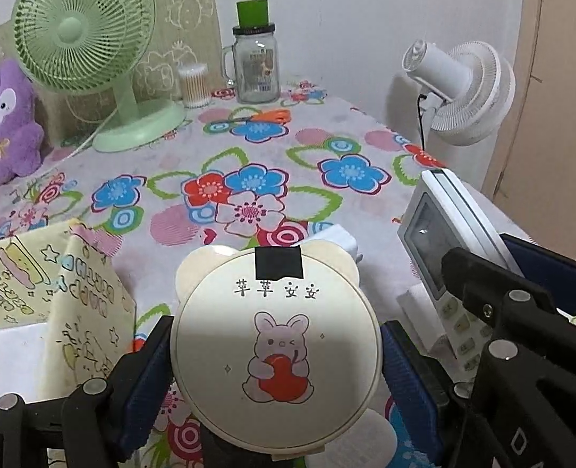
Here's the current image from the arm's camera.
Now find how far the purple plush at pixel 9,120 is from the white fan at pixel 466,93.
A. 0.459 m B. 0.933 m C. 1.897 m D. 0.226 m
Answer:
B
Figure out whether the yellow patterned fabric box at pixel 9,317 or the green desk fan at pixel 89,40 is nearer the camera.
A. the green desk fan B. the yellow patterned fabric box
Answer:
B
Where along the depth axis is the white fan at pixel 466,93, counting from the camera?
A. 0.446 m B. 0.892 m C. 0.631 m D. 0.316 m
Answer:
C
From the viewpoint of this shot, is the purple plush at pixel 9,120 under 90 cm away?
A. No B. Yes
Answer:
B
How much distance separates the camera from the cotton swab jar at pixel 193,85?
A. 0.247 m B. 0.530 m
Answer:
B
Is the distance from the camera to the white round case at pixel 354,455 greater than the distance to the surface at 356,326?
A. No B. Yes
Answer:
B
